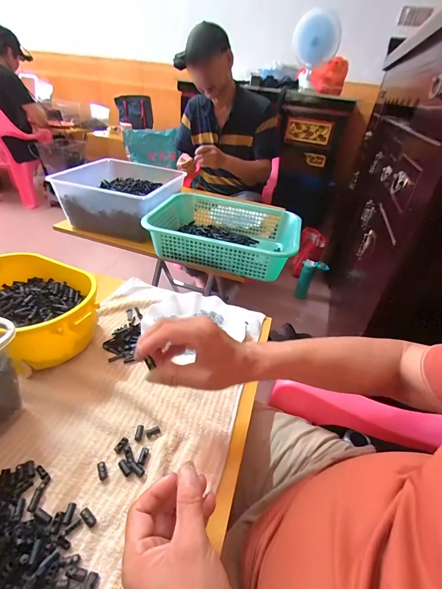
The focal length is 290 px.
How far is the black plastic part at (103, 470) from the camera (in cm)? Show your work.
Edge pixels: (100, 461), (104, 481)
Physical span: about 2.3 cm
Span in the image = sqrt((104 - 100)^2 + (481 - 461)^2) = 20 px
Depth = focal length * physical span / span in the image = 290 * 2.3 / 20 = 33.4 cm
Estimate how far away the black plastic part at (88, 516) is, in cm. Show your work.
Edge pixels: (82, 510), (94, 526)
Physical span: about 2.2 cm
Span in the image = sqrt((94 - 82)^2 + (526 - 510)^2) = 20 px
Depth = focal length * physical span / span in the image = 290 * 2.2 / 20 = 31.9 cm
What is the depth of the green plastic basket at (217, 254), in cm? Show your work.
Edge pixels: (141, 221), (298, 250)
Physical span: about 44.7 cm
Span in the image = sqrt((298 - 141)^2 + (250 - 221)^2) = 160 px
Depth = focal length * physical span / span in the image = 290 * 44.7 / 160 = 81.0 cm
